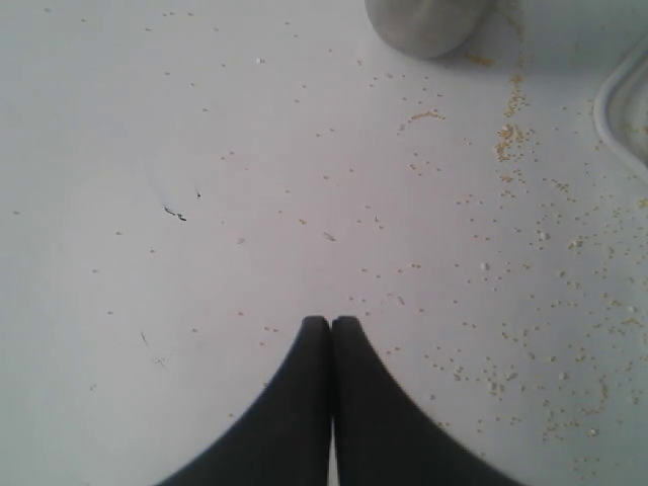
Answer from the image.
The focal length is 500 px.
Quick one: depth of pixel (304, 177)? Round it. Approximately 12 in.
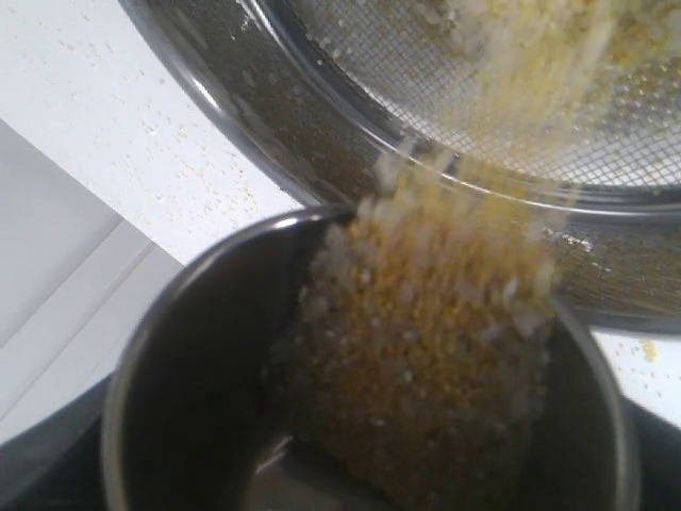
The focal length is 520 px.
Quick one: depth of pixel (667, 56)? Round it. Approximately 5 in.
